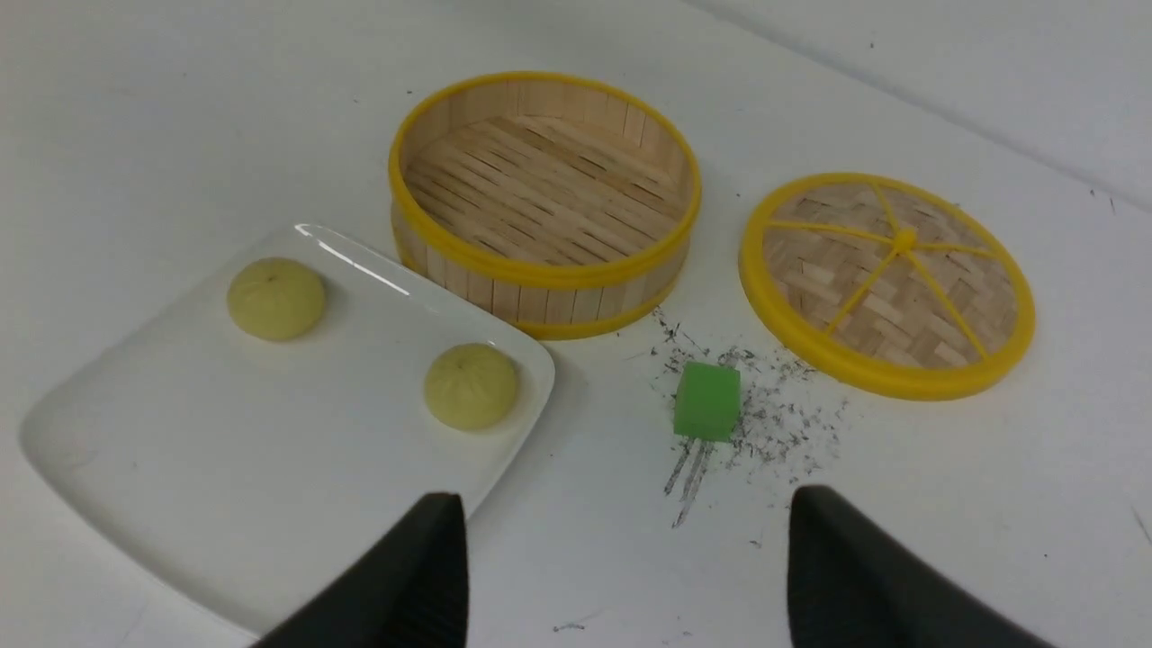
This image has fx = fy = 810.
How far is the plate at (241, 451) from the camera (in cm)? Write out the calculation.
True span: about 23.9 cm
Edge pixels: (124, 551), (467, 303)
Span in pixels = sqrt((467 - 124)^2 + (551 - 303)^2) = 423 px
Distance = focal length * true span / span in pixels = 810 * 23.9 / 423 = 45.8 cm
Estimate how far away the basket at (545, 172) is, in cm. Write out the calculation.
True span: about 22.4 cm
Edge pixels: (402, 126), (680, 265)
Span in pixels = sqrt((680 - 402)^2 + (265 - 126)^2) = 311 px
Distance = focal length * true span / span in pixels = 810 * 22.4 / 311 = 58.3 cm
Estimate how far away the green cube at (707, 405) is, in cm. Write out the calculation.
True span: about 4.8 cm
Edge pixels: (702, 440), (714, 365)
Span in pixels = sqrt((714 - 702)^2 + (440 - 365)^2) = 76 px
Distance = focal length * true span / span in pixels = 810 * 4.8 / 76 = 51.2 cm
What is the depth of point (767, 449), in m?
0.521
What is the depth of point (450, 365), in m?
0.484
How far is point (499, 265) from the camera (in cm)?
51.5
